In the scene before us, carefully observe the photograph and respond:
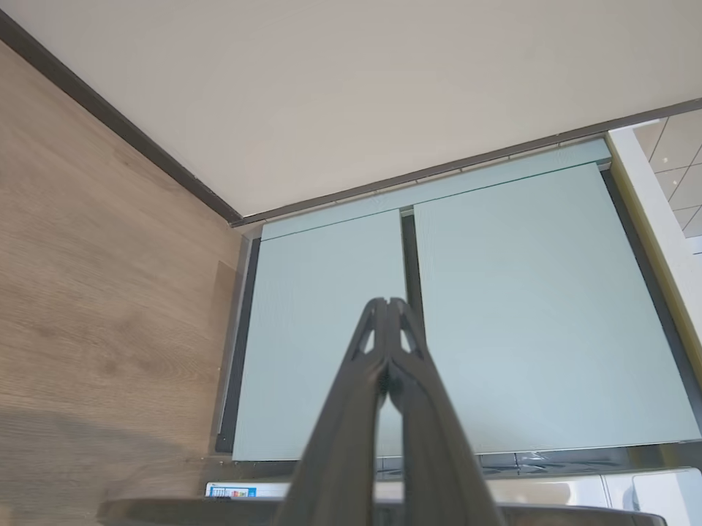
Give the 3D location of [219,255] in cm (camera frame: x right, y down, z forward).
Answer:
(-33.4, -1.9, 95.0)

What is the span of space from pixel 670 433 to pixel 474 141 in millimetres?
541

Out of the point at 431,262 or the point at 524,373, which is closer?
the point at 524,373

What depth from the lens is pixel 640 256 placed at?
50.4cm

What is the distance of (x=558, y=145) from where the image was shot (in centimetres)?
61.6

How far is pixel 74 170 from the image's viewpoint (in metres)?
0.664

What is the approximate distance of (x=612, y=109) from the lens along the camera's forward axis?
54.6cm

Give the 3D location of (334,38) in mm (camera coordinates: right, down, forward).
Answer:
(-24, -327, 511)

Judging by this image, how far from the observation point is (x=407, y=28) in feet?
1.569

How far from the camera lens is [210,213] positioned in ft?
3.130

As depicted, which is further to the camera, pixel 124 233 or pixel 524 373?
pixel 124 233

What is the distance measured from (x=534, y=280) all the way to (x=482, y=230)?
0.133 meters

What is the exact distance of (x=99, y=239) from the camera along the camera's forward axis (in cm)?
67.9

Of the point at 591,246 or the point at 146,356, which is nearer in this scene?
the point at 591,246

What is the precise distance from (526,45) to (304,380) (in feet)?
2.230

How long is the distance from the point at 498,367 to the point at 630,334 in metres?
0.197

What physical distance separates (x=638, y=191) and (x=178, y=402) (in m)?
0.911

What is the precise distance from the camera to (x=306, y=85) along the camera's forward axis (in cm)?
58.6

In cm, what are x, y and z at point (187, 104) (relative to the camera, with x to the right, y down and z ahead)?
(-29.1, -28.2, 65.3)

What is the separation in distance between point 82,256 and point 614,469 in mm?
884

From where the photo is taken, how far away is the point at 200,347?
0.825m
